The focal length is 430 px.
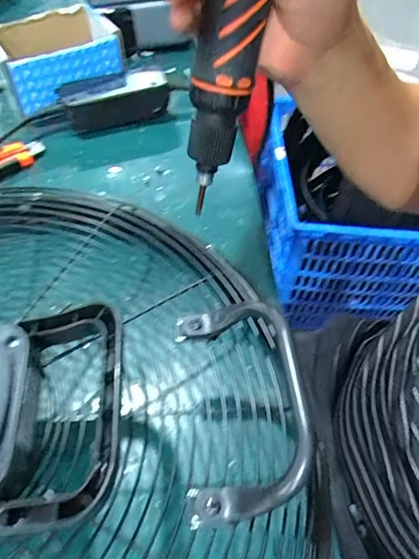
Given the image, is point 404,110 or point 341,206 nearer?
point 404,110

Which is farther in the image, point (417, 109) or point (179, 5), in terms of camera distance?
point (417, 109)

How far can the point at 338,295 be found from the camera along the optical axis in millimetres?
1044

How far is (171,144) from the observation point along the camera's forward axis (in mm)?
487

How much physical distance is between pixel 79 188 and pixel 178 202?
0.108 m

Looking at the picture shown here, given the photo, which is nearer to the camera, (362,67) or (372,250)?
(362,67)

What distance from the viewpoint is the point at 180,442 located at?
30.4cm

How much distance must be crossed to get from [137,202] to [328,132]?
0.635 feet

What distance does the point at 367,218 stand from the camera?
0.850 m

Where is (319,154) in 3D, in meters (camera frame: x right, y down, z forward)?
(0.305, -0.348, 1.231)

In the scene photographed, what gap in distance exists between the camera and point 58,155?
472 millimetres

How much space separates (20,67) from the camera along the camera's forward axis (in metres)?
0.453

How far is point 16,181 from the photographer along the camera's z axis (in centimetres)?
45.0

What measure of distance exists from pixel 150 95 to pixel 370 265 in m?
0.645

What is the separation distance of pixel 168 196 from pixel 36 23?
11.74 inches

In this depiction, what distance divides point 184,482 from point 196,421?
1.64 inches

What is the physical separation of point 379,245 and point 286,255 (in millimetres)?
187

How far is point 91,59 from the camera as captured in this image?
48.4cm

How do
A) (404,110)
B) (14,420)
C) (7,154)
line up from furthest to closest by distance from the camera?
(7,154)
(404,110)
(14,420)

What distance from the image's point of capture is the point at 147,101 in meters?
0.488

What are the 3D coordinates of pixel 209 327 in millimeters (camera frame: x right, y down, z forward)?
(0, 29, 261)

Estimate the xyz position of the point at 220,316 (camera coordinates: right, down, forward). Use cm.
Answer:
(0.7, 2.2, 25.9)

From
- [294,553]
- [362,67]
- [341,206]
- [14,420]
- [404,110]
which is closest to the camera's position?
[14,420]
